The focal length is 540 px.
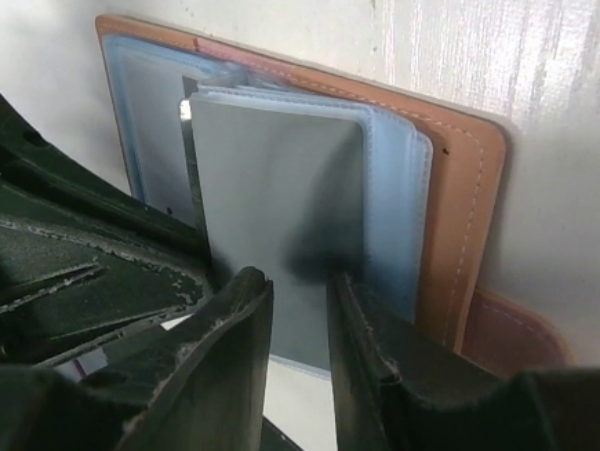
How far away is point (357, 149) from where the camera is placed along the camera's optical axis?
0.418ft

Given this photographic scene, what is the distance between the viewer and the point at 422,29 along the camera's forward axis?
10.8 cm

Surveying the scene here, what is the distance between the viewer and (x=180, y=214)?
0.672 ft

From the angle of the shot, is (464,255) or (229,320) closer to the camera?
(229,320)

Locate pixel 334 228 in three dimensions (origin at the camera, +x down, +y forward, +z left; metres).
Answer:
(0.001, 0.142, -0.009)

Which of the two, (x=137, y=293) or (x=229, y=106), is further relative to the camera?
(x=137, y=293)

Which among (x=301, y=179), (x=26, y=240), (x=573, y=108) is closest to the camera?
(x=573, y=108)

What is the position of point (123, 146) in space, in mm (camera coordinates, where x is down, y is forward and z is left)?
(-32, 217, 71)

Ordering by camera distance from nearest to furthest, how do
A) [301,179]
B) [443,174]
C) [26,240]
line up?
1. [443,174]
2. [301,179]
3. [26,240]

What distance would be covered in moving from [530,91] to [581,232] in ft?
0.093

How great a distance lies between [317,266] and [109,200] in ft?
0.233

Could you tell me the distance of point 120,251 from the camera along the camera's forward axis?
0.164m

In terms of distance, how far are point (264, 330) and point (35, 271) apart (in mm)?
87

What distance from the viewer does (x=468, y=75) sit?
10.5 centimetres

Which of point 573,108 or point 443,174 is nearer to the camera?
point 573,108

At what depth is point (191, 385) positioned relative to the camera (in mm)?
70

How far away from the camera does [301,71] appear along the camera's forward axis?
0.137 meters

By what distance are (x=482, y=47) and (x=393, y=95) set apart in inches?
0.92

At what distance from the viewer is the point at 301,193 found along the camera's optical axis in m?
0.143

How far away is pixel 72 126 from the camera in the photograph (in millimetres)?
273

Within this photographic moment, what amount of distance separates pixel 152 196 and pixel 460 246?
0.136m

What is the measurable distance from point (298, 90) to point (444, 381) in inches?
3.51

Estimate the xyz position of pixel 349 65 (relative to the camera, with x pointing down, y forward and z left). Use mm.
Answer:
(-38, 126, -12)
